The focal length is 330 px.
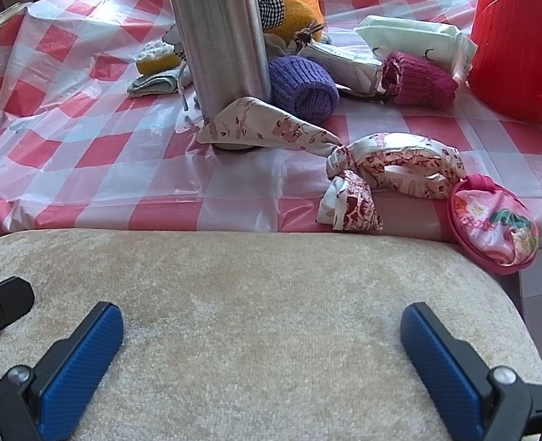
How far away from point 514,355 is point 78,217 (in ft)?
1.003

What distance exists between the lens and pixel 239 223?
222 millimetres

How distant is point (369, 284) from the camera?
0.455 feet

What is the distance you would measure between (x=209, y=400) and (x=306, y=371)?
3.3 cm

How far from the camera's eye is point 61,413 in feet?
0.215

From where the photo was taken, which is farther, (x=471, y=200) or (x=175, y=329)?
(x=471, y=200)

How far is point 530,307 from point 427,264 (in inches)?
4.60

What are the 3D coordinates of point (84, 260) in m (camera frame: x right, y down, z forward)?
(-0.103, 0.023, 0.162)

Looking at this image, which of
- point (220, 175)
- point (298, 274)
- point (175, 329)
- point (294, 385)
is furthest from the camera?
point (220, 175)

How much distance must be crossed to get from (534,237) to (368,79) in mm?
205

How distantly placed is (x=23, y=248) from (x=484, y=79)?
443 mm

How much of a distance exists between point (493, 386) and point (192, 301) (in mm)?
111

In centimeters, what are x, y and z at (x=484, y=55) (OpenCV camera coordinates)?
(22.6, -17.0, 26.2)

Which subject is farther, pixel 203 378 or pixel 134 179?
pixel 134 179

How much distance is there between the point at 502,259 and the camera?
157mm

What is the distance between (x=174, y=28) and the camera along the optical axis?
0.261 metres

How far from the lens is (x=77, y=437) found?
7.2cm

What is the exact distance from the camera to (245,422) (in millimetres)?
85

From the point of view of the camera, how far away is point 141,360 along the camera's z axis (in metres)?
0.105

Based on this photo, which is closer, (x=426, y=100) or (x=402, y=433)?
(x=402, y=433)

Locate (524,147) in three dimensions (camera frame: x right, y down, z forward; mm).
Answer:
(241, -67, 240)

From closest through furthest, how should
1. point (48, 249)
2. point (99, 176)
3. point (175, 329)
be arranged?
point (175, 329), point (48, 249), point (99, 176)

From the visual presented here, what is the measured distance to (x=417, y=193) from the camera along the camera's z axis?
0.702ft
